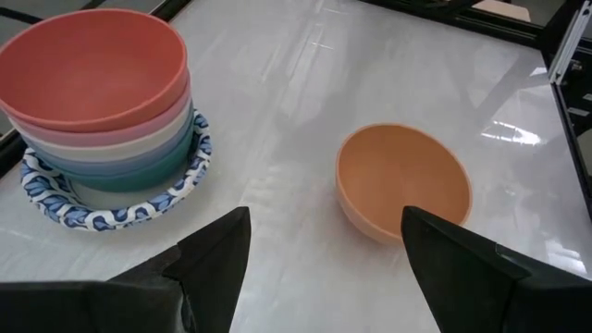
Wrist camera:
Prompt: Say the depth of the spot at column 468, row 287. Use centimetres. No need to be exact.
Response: It's roughly 7 centimetres from the lens.

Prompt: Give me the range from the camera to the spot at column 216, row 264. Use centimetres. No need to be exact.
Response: Estimated at 7 centimetres.

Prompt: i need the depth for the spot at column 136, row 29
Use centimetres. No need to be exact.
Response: 30 centimetres from the camera.

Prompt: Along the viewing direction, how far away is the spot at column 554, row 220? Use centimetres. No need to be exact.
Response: Approximately 42 centimetres.

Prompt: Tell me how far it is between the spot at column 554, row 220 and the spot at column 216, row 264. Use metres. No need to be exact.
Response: Around 0.52 metres, point to point.

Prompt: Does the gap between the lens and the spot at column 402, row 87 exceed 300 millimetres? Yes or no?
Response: yes

